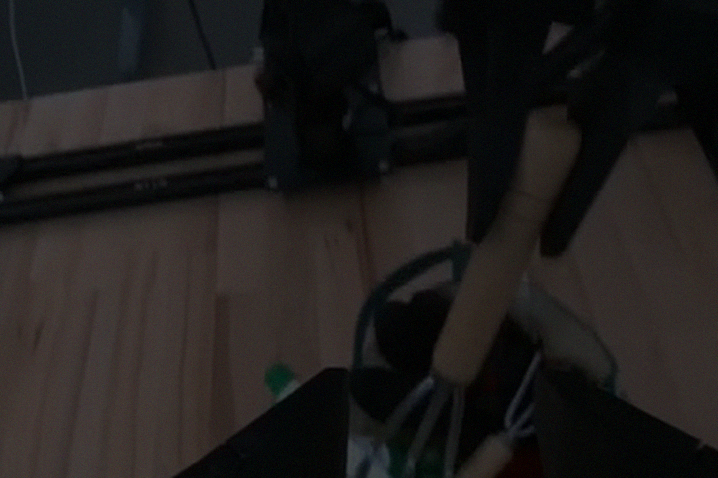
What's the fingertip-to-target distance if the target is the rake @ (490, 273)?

86 millimetres

